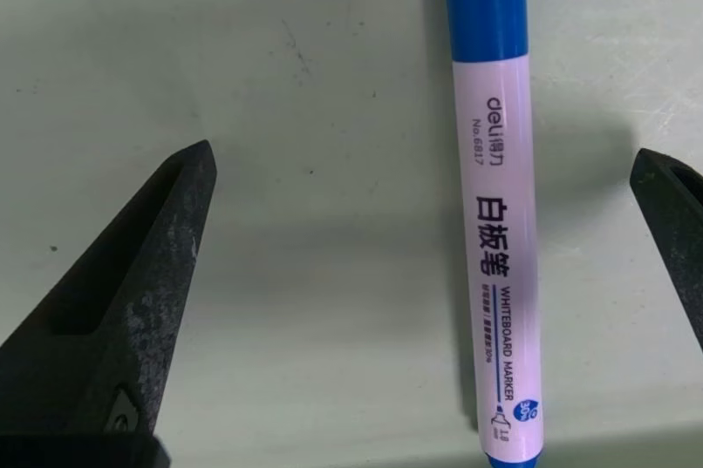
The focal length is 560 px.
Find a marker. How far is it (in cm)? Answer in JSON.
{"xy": [501, 227], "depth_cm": 12.0}
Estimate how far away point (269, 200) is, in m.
0.134
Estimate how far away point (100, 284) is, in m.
0.084
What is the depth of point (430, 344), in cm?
14.8
